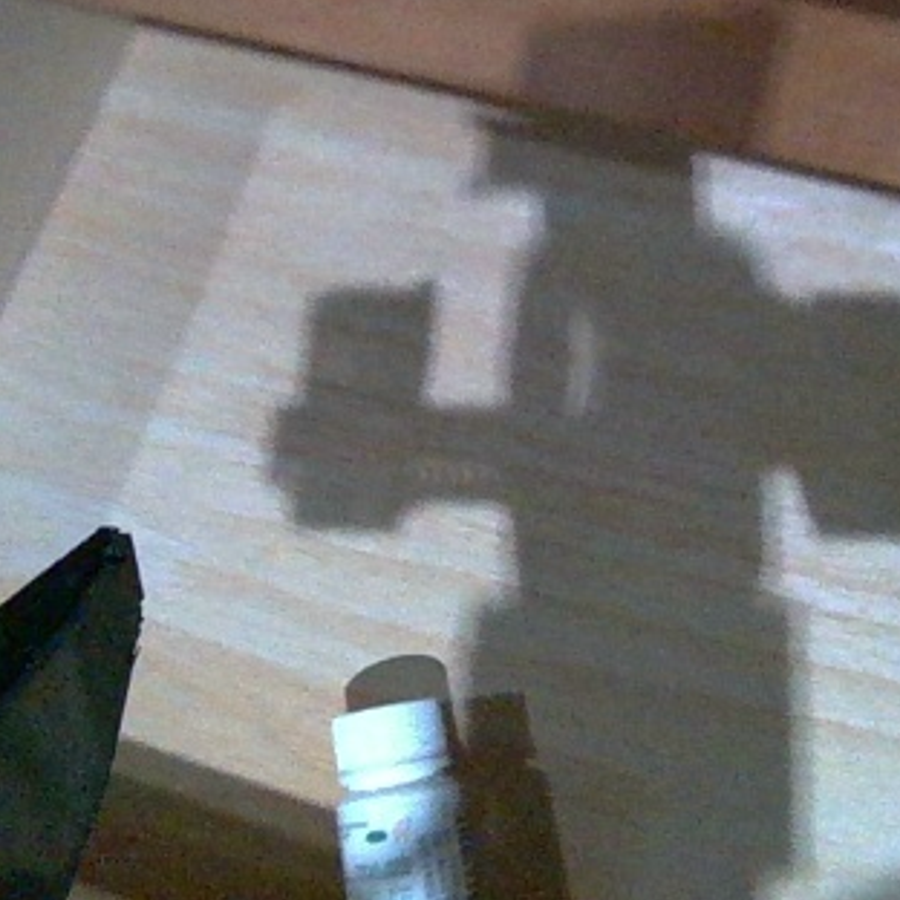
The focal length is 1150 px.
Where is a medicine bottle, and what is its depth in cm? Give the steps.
Pixel: (405, 855)
Endpoints: (342, 846), (459, 832)
Size in pixels = sqrt((459 - 342)**2 + (846 - 832)**2) = 118 px
Actual size ~ 2.7 cm
Distance = focal length * actual size / size in pixels = 1150 * 2.7 / 118 = 26.3 cm
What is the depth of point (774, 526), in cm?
30.3
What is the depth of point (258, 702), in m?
0.294
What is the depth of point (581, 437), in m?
0.316
